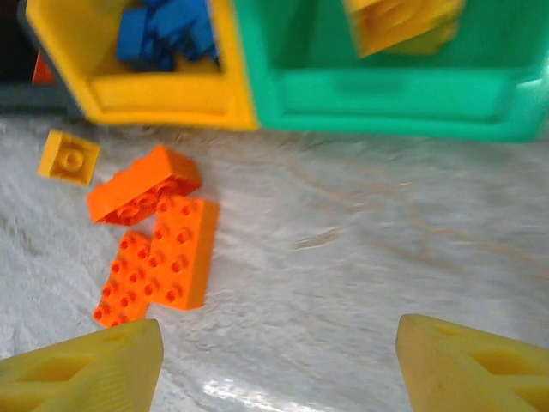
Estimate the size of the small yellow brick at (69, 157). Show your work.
Real size: about 3.1 cm
Edge pixels: (63, 178), (76, 136)
Size in pixels = sqrt((76 - 63)^2 + (178 - 136)^2) = 44 px
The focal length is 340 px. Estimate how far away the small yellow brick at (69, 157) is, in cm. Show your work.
Distance from the camera = focal length * real size / size in pixels = 340 * 3.1 / 44 = 24.0 cm
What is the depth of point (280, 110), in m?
0.158
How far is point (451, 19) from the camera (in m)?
0.148
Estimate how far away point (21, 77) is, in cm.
27.1
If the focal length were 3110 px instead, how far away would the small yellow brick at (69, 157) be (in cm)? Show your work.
Distance from the camera = focal length * real size / size in pixels = 3110 * 3.1 / 44 = 219.1 cm
